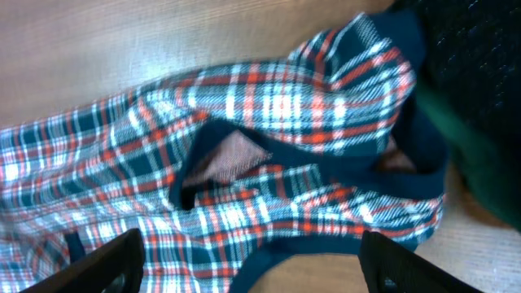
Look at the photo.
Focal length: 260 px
> If the plaid at (x=66, y=147) were dragged vertically to the bottom of the photo, would the bottom-left quarter contain it?
yes
> If you were moving the green fabric at (x=478, y=158) instead, would you move it right or left, as the camera sees it, to put it dead centre?
left
